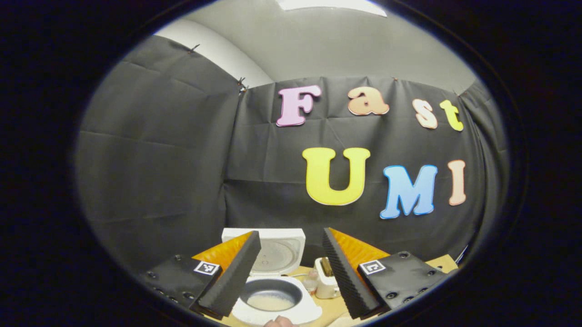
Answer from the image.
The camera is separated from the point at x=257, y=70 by 2.392 m.
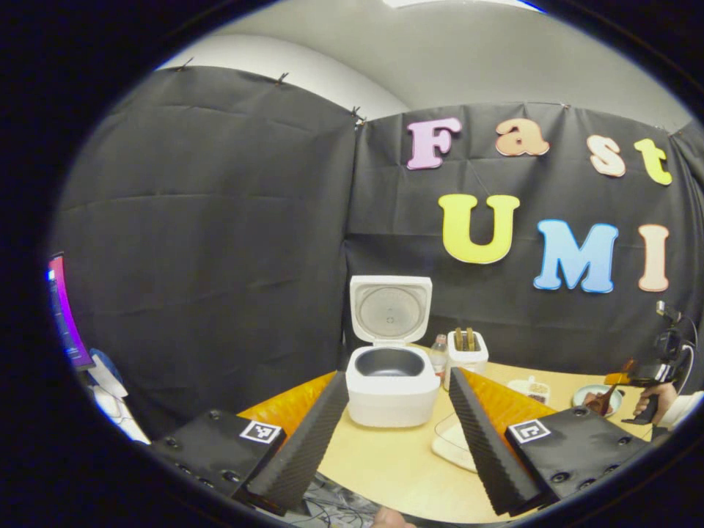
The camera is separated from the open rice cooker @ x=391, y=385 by 0.508 m.
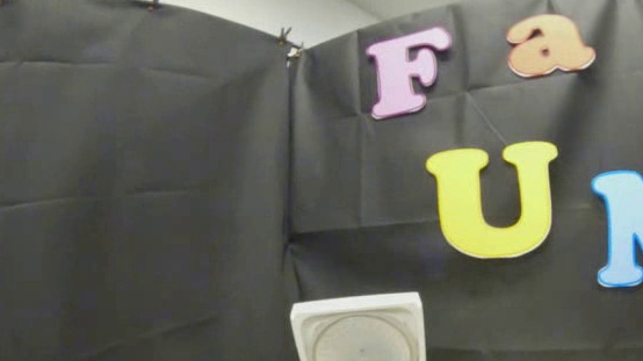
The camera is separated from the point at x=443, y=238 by 1.013 m.
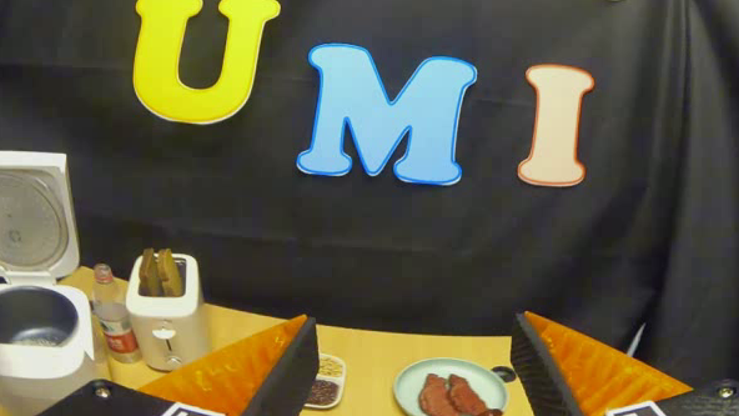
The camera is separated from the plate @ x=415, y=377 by 0.672 m.
